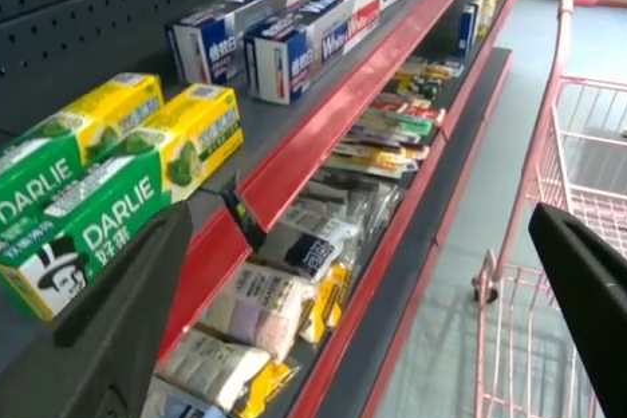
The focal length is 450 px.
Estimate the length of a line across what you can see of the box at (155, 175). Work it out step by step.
Real size ≈ 17.9 cm
Endpoints: (5, 289), (237, 114)
Size in pixels = √((237 − 5)² + (289 − 114)²) = 291 px
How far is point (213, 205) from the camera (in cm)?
29.3
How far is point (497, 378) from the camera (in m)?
1.189
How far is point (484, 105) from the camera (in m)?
1.949
